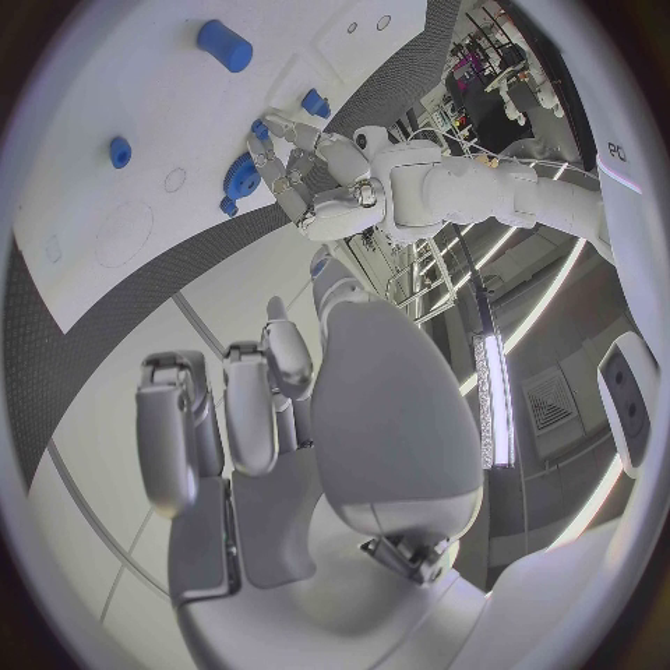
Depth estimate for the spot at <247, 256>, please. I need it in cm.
About 113.0 cm from the camera.
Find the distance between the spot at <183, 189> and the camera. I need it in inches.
It's 5.5 in away.
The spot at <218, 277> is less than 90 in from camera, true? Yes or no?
Yes.
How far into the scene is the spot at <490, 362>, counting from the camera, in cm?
About 49.4 cm from the camera.
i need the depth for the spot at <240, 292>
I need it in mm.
The spot at <240, 292> sits about 1091 mm away.
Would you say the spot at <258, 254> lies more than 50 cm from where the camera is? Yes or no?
Yes.
